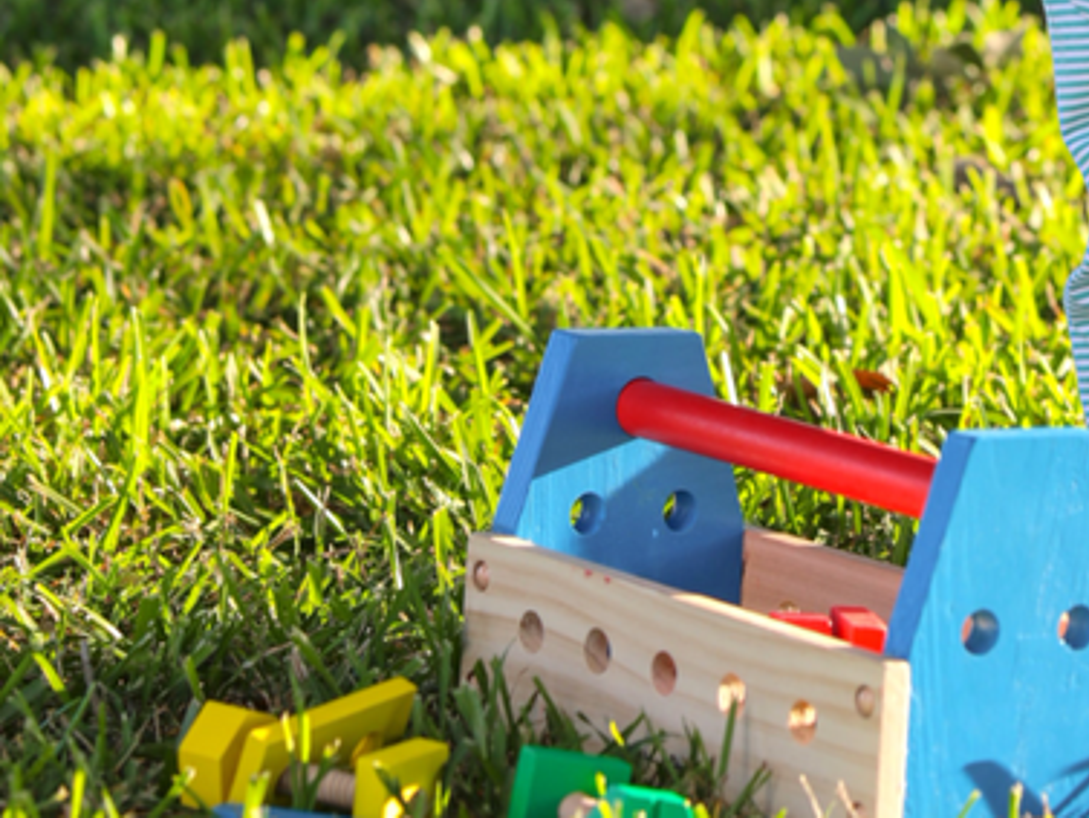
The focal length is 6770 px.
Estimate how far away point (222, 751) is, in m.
2.18
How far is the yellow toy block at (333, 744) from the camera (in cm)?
219.1
